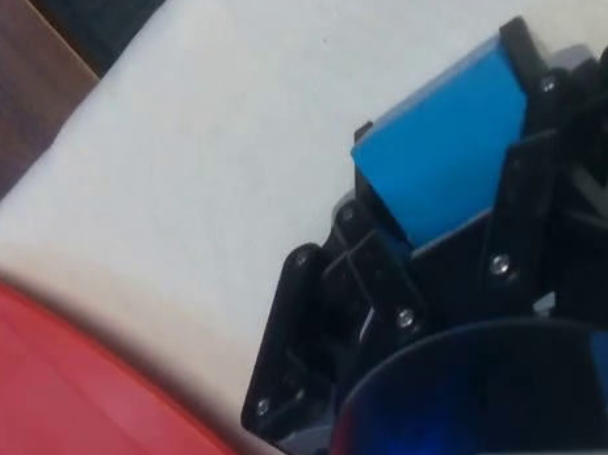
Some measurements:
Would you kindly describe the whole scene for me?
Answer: A black robotic gripper reaches in from the right with a blue block between its jaws, above a pale, whitish surface. A red object with a curved edge fills the bottom left corner, and a brown, wood-like area shows at the top left. A dark, glossy rounded shape takes up part of the bottom right.
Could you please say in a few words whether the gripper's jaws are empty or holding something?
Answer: Holding something
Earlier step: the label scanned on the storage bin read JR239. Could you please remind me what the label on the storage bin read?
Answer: The label on the storage bin read JR239.
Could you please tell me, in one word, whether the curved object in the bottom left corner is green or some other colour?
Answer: Red
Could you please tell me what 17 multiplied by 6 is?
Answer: 17 multiplied by 6 is 102.
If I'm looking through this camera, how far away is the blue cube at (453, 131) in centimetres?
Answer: Relative to the camera, the blue cube at (453, 131) sits at a depth of 20.1 cm.
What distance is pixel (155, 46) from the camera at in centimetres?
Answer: From where the picture was taken, pixel (155, 46) is about 28.6 cm away.
